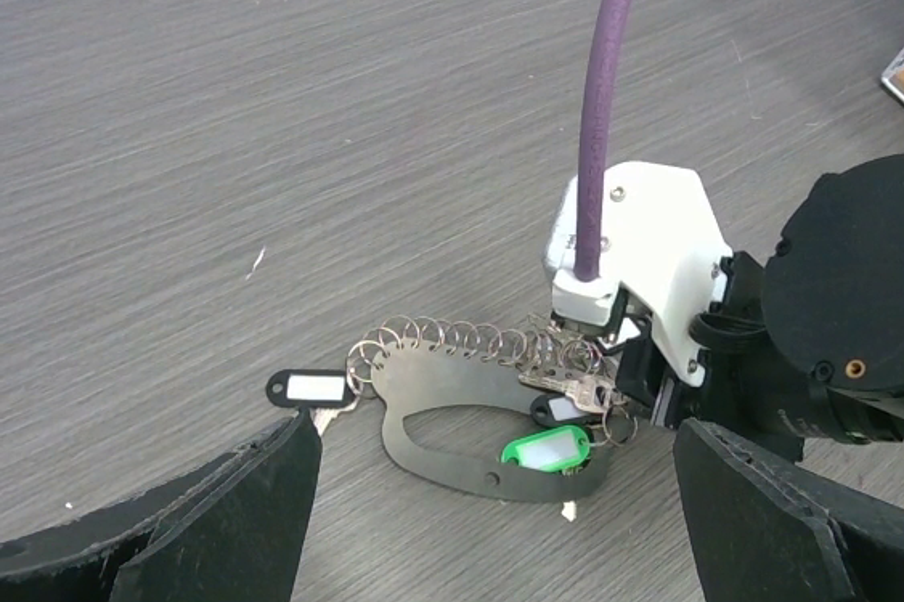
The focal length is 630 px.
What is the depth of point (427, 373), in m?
0.35
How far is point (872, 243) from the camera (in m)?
0.15
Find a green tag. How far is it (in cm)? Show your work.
Location: (557, 448)
Endpoints: (510, 462), (589, 442)
Apparent size = √((589 − 510)² + (462 − 442)²) = 81 px
Real size ≈ 4.4 cm
Depth = focal length × real size / apparent size = 630 × 4.4 / 81 = 34.2 cm
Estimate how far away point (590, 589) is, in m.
0.31
